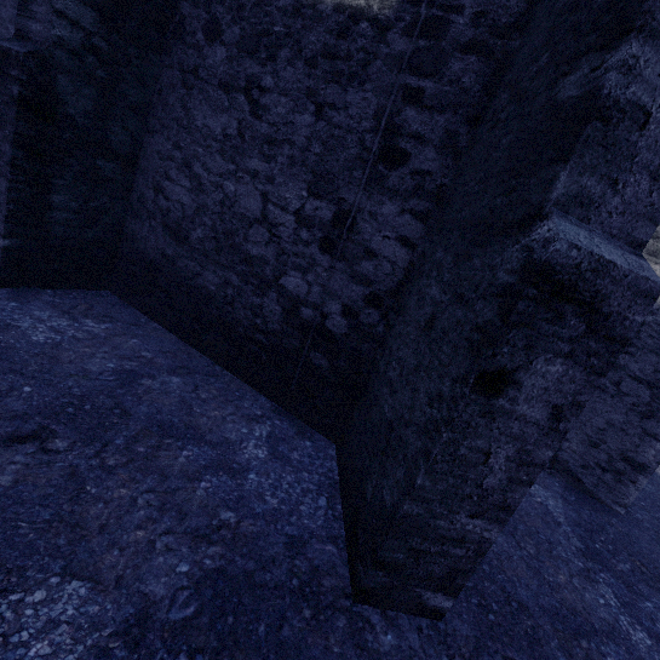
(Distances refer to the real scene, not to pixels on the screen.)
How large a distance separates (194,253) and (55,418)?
2.33 m

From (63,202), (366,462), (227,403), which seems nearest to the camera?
(366,462)

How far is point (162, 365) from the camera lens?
405 centimetres

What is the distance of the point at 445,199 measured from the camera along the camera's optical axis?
3.17 meters

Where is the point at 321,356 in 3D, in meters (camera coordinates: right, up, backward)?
(-0.08, -0.27, -3.84)

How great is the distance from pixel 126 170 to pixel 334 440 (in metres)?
4.06

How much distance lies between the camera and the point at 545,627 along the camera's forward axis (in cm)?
260

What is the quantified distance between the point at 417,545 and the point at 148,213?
466 cm

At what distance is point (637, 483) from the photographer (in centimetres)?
463

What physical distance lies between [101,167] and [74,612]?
176 inches

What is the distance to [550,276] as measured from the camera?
1.67m

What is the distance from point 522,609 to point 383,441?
62.9 inches

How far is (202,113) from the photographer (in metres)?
4.35

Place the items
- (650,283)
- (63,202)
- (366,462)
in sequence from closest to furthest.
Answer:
(650,283)
(366,462)
(63,202)

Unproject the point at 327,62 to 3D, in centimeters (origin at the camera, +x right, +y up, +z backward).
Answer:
(-1, 244, -361)

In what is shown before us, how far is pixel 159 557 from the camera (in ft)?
6.94

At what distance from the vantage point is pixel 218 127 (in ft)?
14.0

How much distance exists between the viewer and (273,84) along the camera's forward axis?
12.8 ft

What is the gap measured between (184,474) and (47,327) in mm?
2336

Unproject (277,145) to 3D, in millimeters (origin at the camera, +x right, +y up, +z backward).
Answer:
(-508, 1821, -3922)

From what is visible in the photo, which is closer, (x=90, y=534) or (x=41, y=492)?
(x=90, y=534)

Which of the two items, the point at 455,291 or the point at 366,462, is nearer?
the point at 455,291
